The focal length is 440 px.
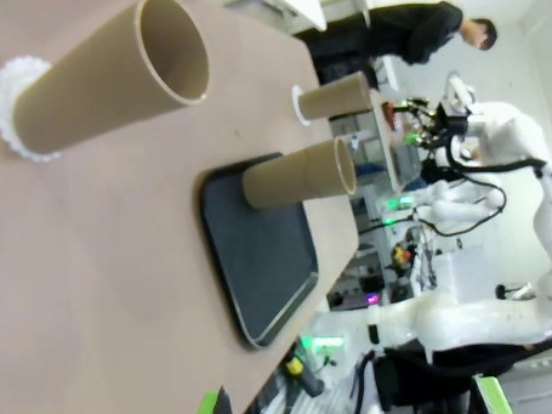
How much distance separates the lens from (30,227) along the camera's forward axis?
327mm

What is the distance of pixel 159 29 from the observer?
0.320 m

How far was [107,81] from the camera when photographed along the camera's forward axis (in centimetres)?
27.2

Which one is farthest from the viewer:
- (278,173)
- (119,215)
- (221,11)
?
(221,11)

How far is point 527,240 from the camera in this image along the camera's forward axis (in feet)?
13.905

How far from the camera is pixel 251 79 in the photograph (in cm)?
80.2

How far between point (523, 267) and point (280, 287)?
178.36 inches

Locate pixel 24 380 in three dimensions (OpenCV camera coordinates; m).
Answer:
(-0.197, 0.127, 0.283)

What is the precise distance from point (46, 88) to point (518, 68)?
17.800 ft

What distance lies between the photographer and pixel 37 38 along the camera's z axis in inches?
14.15

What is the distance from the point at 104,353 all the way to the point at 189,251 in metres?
0.183

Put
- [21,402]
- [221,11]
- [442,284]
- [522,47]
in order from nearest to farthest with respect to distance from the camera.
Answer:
[21,402], [221,11], [442,284], [522,47]

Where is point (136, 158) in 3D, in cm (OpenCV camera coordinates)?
(-15.4, -5.4, 46.9)

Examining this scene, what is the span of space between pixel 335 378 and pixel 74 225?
947mm

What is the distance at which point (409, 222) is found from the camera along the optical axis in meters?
2.639

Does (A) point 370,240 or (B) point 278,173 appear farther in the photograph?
(A) point 370,240

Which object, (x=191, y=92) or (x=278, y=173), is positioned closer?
(x=191, y=92)

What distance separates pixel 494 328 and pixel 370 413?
0.546m

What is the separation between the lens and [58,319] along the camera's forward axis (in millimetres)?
330

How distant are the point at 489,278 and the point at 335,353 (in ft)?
6.259

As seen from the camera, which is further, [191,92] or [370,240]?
[370,240]

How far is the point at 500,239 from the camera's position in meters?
4.298

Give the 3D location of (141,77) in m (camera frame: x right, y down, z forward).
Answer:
(-0.086, -0.082, 0.264)
